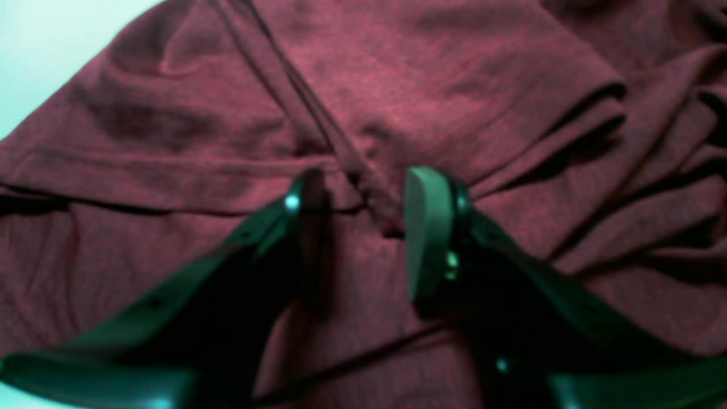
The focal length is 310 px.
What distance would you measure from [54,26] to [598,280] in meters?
0.294

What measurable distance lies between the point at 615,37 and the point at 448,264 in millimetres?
140

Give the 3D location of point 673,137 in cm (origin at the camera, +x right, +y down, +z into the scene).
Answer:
(12.3, -2.9, 12.3)

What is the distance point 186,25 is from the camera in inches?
6.05

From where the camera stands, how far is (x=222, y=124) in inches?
5.54

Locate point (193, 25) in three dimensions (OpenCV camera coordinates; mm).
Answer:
(-88, -91, 153)

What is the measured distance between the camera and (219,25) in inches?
6.02

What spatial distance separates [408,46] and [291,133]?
0.068m

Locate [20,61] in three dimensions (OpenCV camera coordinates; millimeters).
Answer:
(-194, -81, 166)

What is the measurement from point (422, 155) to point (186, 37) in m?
0.134

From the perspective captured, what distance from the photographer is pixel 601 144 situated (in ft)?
0.381

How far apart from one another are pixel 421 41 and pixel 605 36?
0.085m

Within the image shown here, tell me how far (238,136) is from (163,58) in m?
0.063

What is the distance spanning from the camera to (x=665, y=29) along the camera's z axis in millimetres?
135

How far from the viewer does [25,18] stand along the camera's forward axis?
0.173 meters

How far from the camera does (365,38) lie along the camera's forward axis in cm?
14.7

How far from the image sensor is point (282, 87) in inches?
5.53

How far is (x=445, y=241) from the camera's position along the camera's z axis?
0.085m
